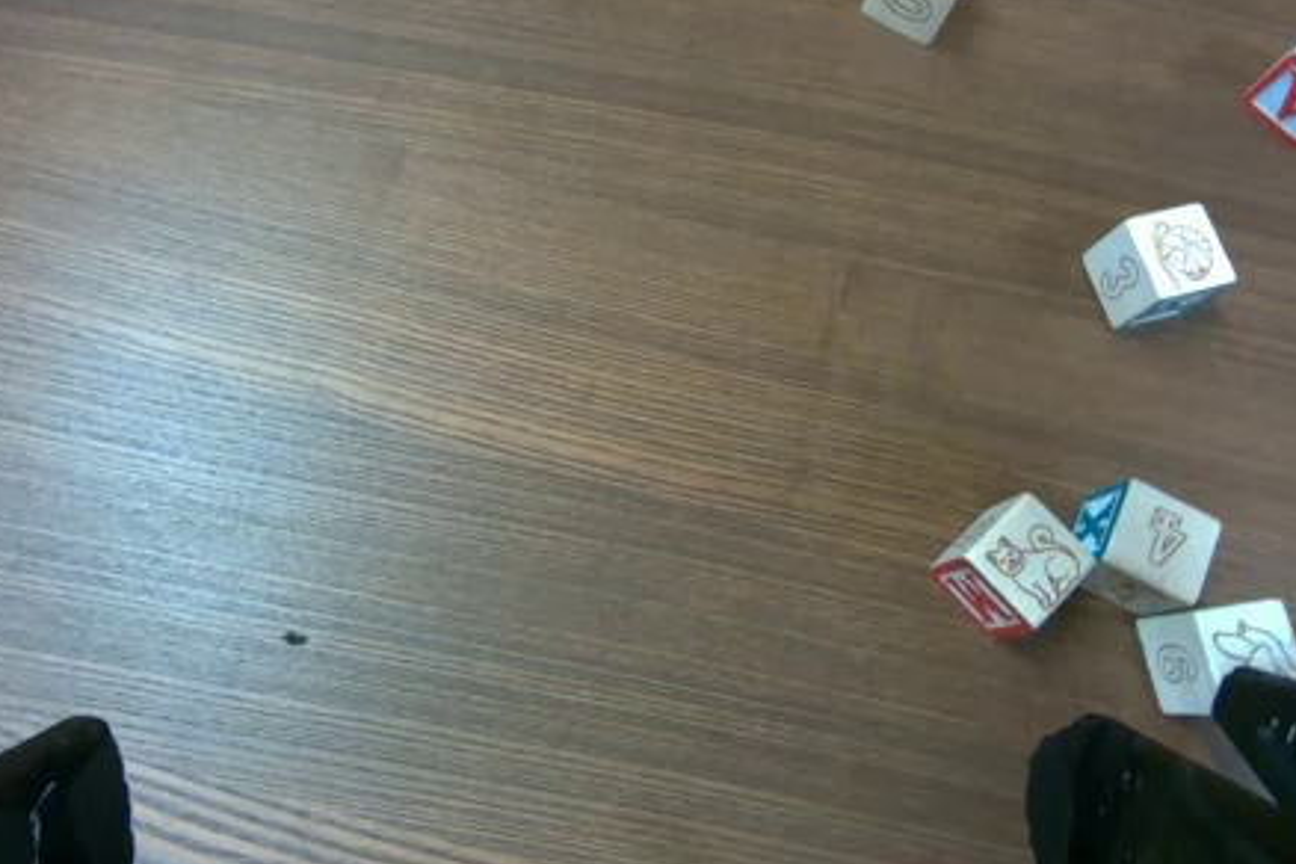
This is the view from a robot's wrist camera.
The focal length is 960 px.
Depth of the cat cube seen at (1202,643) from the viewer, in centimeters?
28.3 cm
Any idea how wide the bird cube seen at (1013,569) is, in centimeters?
3.7 cm
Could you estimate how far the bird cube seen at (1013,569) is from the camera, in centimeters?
28.4 cm
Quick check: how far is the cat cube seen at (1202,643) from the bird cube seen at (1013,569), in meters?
0.060 m
